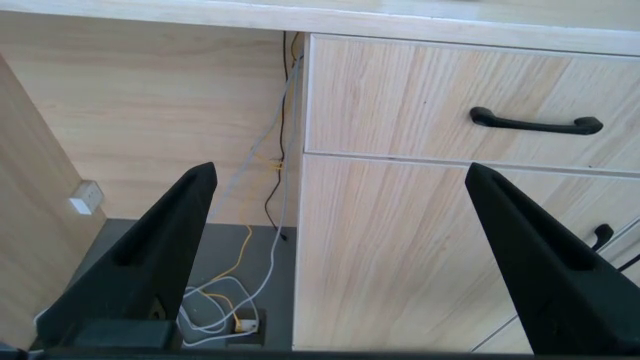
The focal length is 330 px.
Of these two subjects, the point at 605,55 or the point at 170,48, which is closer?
the point at 605,55

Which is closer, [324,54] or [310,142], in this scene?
[324,54]

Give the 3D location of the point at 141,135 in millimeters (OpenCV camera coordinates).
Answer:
(-547, -186, 1035)

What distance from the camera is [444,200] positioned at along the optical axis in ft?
1.36

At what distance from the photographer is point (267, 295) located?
3.821 feet

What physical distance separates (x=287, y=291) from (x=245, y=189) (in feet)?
1.25

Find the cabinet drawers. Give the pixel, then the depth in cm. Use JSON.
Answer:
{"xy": [449, 119], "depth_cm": 32.5}

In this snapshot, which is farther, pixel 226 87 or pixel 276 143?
pixel 276 143

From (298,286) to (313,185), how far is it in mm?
268

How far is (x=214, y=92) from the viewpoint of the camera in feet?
3.00

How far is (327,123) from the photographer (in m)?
0.33

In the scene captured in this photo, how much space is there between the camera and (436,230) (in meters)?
0.46

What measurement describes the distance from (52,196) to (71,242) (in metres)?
0.18

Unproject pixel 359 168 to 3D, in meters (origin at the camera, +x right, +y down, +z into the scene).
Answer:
(0.044, -0.030, 0.377)

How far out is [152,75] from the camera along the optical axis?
0.89 m

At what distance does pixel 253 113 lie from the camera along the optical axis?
95.8 centimetres

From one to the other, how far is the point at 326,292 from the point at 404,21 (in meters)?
0.47

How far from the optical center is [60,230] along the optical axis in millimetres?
1095
